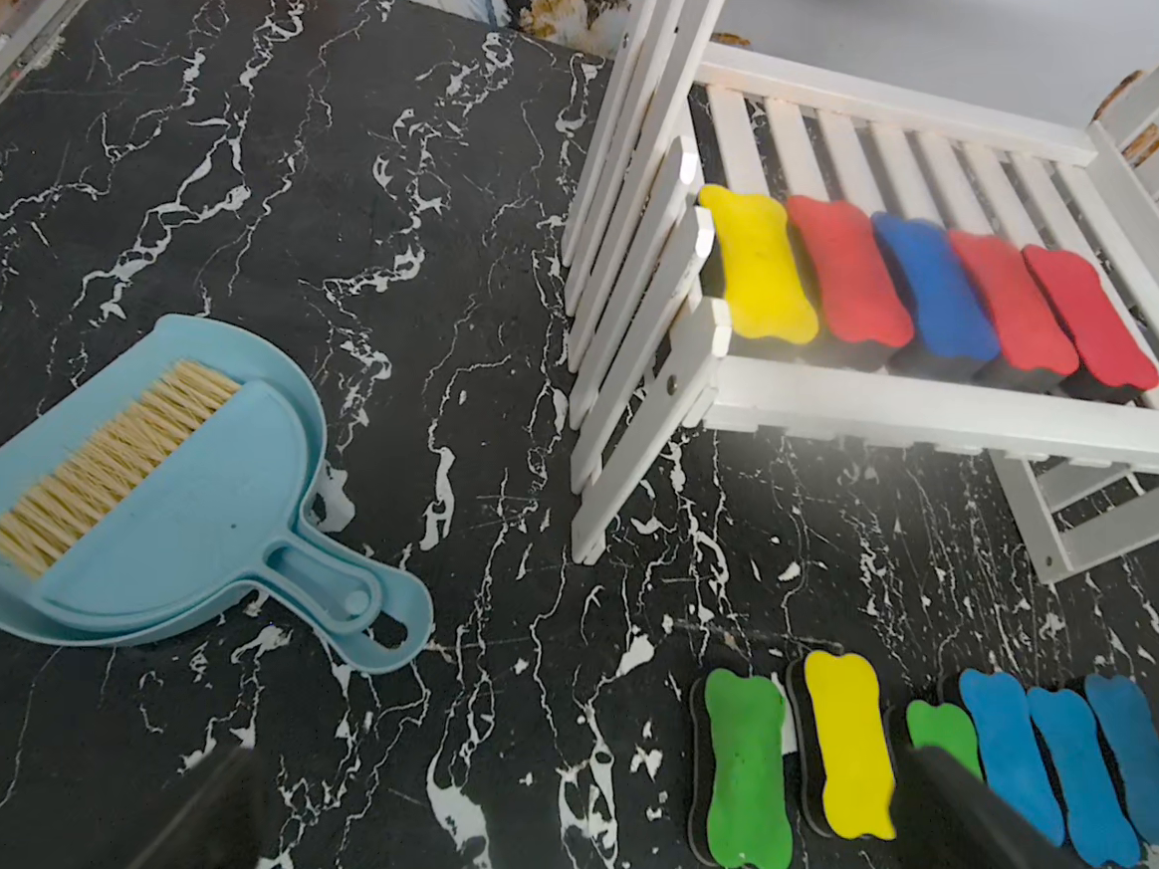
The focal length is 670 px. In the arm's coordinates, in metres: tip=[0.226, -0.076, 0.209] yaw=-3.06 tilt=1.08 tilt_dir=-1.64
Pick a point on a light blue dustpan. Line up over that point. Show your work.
Light blue dustpan: pixel (209, 537)
Where the gripper would land: (447, 844)
Offset right in the image ≈ -0.110 m
Offset up in the image ≈ 0.100 m
Image right, in the arm's axes = (cos(yaw), sin(yaw)) = (cos(-3.06), sin(-3.06)) = (-0.997, -0.082)
Image up, in the arm's axes = (-sin(yaw), cos(yaw)) = (0.082, -0.997)
Move = offset right * image right + offset up * image up = -0.110 * (-0.997, -0.082) + 0.100 * (0.082, -0.997) = (0.118, -0.091) m
Target = tip + move = (0.226, -0.076) + (0.118, -0.091) = (0.344, -0.167) m
Length of the move = sqrt(0.118^2 + (-0.091)^2) = 0.149 m
Lined up already (within 0.02 m)? 0.149 >= 0.02, so no
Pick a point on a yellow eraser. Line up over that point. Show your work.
Yellow eraser: pixel (767, 297)
Where the gripper would land: (447, 844)
Offset right in the image ≈ 0.080 m
Offset up in the image ≈ 0.149 m
Image right, in the arm's axes = (cos(yaw), sin(yaw)) = (cos(-3.06), sin(-3.06)) = (-0.997, -0.082)
Image up, in the arm's axes = (-sin(yaw), cos(yaw)) = (0.082, -0.997)
Move = offset right * image right + offset up * image up = 0.080 * (-0.997, -0.082) + 0.149 * (0.082, -0.997) = (-0.068, -0.155) m
Target = tip + move = (0.226, -0.076) + (-0.068, -0.155) = (0.158, -0.231) m
Length of the move = sqrt((-0.068)^2 + (-0.155)^2) = 0.169 m
Lined up already (within 0.02 m)? 0.169 >= 0.02, so no
